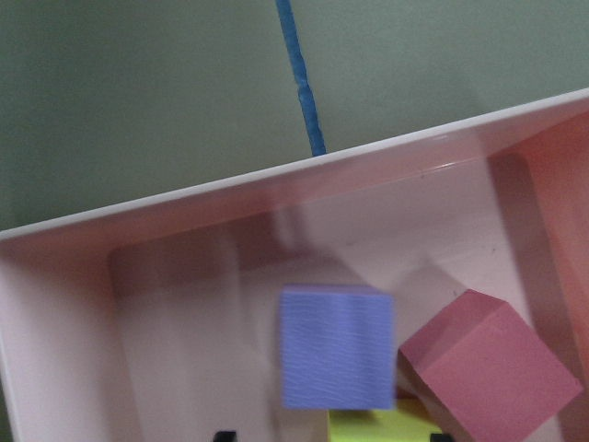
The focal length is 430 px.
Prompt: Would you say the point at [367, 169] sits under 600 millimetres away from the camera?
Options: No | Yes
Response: Yes

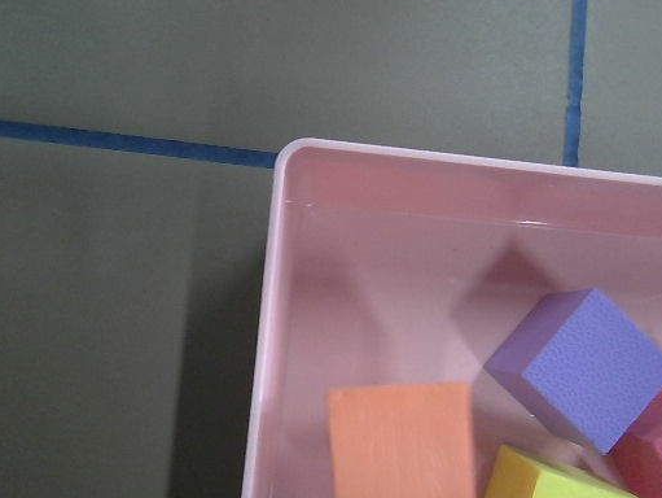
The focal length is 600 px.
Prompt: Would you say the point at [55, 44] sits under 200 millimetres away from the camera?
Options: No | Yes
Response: No

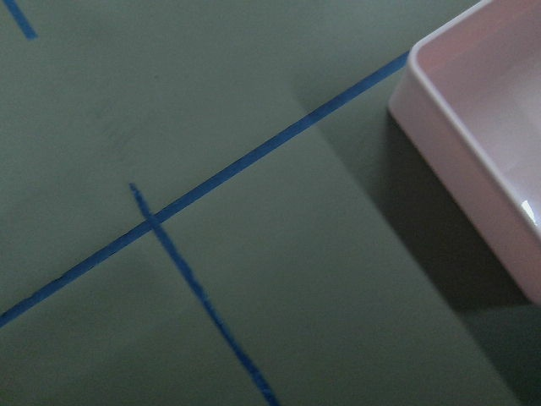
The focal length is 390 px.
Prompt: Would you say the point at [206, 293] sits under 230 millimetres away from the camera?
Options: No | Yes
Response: No

